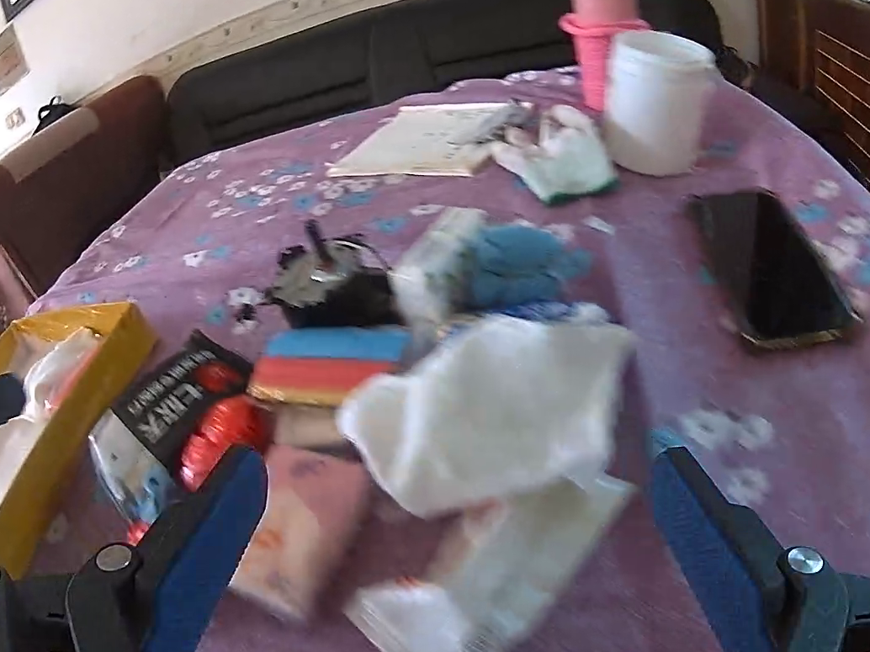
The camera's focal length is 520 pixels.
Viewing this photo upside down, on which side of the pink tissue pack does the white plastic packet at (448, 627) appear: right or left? Left
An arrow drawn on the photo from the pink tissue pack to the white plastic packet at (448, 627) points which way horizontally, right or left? Right
